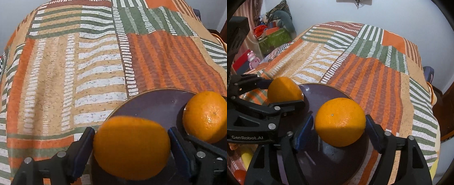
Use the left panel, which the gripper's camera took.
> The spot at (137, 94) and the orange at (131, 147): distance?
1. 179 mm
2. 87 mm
2. 87 mm
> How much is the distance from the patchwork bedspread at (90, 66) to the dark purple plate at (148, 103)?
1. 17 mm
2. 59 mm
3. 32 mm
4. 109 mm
4. 109 mm
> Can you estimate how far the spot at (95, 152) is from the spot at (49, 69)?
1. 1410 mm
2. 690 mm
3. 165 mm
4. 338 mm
3. 165 mm
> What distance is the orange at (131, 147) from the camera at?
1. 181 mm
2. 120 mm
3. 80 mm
3. 80 mm
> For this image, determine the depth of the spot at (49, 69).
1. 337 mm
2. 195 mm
2. 195 mm
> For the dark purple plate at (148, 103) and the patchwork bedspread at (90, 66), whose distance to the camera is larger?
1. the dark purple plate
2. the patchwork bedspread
2. the patchwork bedspread
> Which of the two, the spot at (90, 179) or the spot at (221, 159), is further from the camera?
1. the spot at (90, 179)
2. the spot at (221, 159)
1. the spot at (90, 179)
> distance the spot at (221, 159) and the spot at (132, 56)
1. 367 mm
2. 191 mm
2. 191 mm
